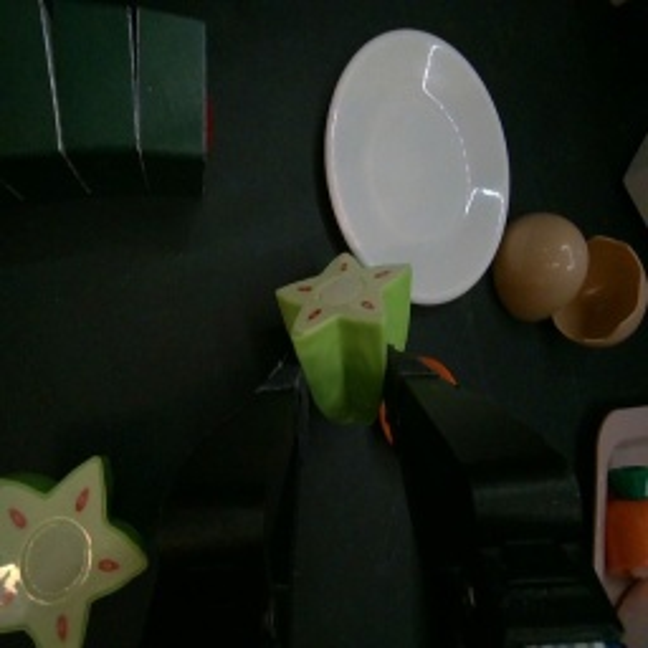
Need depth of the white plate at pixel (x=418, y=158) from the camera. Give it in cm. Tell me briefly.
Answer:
Somewhere near 20.3 cm.
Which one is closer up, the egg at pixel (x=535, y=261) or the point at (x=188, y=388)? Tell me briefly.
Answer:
That's the point at (x=188, y=388).
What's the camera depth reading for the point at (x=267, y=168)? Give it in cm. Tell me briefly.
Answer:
It's roughly 18.4 cm from the lens.
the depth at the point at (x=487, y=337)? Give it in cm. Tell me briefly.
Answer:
21.2 cm, roughly.
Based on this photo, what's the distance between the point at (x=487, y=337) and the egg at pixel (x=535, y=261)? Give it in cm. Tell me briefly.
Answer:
I get 3.7 cm.
